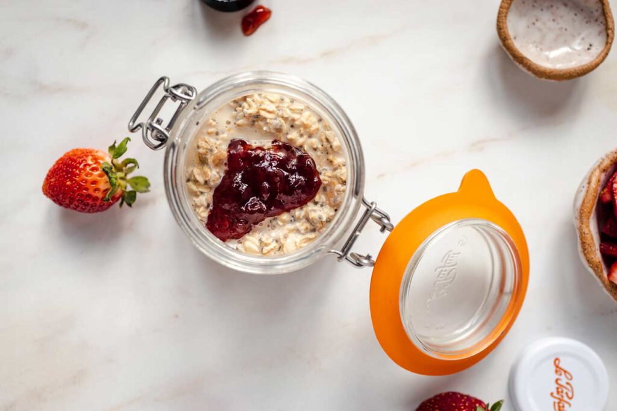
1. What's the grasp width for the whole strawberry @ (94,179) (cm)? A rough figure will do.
Around 3 centimetres across.
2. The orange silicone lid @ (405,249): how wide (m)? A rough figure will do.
Close to 0.10 metres.
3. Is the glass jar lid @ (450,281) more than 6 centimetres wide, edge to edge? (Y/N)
Y
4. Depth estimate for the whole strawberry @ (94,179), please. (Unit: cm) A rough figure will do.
It's about 43 centimetres away.
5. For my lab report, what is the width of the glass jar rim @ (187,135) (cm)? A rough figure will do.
Around 10 centimetres, I'd say.
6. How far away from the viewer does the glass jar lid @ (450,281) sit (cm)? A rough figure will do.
It's roughly 44 centimetres from the lens.
